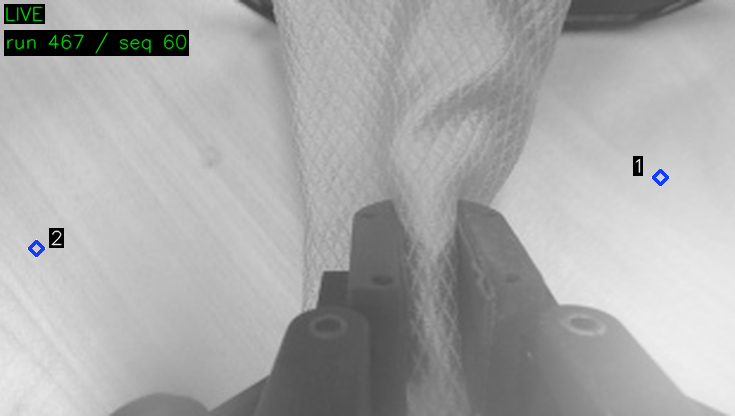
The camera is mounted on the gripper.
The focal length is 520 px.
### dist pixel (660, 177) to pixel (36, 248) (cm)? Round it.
17

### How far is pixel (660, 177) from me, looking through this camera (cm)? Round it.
13

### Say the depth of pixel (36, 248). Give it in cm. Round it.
15

